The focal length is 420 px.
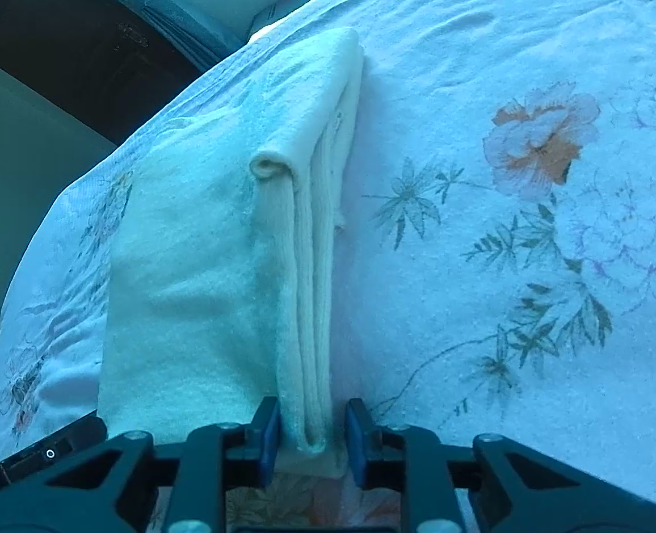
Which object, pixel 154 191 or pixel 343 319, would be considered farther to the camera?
pixel 154 191

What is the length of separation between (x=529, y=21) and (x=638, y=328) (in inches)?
7.83

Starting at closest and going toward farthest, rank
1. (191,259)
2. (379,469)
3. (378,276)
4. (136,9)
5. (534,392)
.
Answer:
(379,469)
(534,392)
(378,276)
(191,259)
(136,9)

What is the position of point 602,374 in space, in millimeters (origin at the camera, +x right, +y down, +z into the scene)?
(91, 33, 114)

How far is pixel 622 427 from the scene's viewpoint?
0.101 metres

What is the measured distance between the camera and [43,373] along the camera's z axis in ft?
1.500

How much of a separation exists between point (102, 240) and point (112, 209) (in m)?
0.053

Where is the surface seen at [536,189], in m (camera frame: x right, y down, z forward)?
(0.088, -0.035, 0.162)

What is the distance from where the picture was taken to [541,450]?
0.378 feet

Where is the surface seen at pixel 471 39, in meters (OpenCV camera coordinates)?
(0.091, -0.148, 0.233)

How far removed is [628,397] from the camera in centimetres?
10.5

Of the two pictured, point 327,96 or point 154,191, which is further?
point 154,191

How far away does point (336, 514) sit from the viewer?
0.137m

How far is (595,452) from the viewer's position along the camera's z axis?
10.3 cm

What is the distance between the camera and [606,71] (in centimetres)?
16.2

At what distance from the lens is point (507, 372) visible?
13.6 centimetres

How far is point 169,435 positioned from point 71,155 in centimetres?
257.4

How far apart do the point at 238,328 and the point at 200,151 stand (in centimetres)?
15.0

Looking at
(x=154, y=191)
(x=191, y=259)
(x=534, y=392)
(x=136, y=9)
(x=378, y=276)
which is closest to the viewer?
(x=534, y=392)

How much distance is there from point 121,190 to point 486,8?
0.490m

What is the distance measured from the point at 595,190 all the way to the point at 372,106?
15.6 centimetres

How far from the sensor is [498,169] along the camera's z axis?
7.04 inches

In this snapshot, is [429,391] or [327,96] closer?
[429,391]
